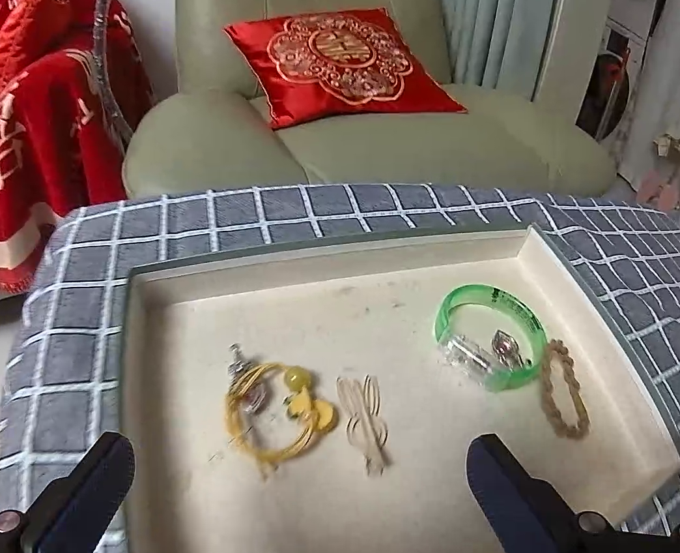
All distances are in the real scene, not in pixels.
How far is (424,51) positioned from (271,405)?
1.157m

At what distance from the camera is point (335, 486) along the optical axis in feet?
0.547

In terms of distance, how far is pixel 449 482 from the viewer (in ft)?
0.566

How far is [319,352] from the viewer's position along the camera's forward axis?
22.1 centimetres

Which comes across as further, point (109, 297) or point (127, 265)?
point (127, 265)

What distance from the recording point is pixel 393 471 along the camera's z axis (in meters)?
0.175

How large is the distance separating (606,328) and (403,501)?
17.9 centimetres

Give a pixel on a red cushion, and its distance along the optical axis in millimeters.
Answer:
[342,64], 742 millimeters

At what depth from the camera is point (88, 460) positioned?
0.255 feet

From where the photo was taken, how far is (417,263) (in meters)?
0.280

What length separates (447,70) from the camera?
1.111m

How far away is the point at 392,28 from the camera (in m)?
0.876

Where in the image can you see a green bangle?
(488, 335)

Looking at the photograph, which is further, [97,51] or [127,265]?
[97,51]

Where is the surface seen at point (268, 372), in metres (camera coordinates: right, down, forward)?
(-0.038, 0.051, 0.207)

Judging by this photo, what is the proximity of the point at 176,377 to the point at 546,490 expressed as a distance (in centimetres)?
18.4

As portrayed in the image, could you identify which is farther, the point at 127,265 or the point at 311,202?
the point at 311,202

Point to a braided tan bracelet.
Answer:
[563, 390]

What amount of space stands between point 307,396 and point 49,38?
95.3 centimetres

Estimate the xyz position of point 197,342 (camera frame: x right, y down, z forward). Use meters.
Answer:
(-0.081, 0.037, 0.217)
